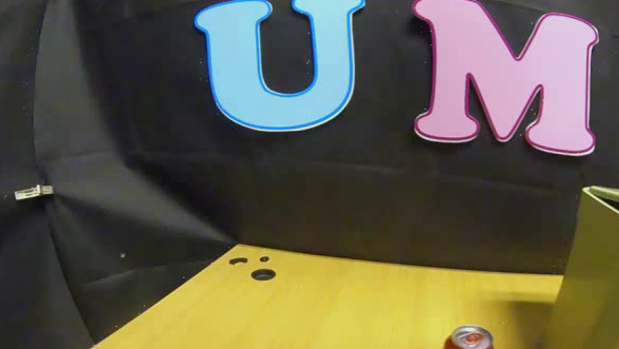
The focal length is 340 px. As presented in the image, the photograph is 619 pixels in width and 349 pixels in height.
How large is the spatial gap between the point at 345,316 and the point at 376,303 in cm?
7.3

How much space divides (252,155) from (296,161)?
0.10 m

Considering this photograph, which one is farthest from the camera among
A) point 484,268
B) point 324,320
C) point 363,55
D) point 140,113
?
point 140,113

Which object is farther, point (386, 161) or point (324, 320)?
point (386, 161)

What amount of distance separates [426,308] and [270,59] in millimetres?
597

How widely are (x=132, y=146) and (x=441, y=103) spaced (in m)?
0.70

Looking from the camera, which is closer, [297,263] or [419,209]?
[419,209]

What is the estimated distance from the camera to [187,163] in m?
0.73

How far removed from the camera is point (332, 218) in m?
0.69

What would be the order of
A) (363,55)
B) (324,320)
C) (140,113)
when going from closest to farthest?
(324,320)
(363,55)
(140,113)

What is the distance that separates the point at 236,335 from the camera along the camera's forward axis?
0.46 meters

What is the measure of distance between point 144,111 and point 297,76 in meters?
0.38

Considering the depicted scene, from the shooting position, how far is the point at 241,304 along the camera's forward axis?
0.56m

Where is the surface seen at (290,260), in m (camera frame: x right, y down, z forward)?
(-0.044, 0.224, 0.747)

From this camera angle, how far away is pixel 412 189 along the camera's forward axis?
623 millimetres

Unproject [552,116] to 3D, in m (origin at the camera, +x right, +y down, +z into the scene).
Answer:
(0.433, -0.134, 0.483)

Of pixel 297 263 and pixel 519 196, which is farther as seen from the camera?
pixel 297 263

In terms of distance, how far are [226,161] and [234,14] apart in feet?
1.17

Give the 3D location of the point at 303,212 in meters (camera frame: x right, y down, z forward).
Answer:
(-0.012, 0.091, 0.707)

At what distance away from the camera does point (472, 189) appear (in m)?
0.59

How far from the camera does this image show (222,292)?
1.969 feet

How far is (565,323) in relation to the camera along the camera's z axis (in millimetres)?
309

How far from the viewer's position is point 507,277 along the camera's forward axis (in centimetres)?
62.4
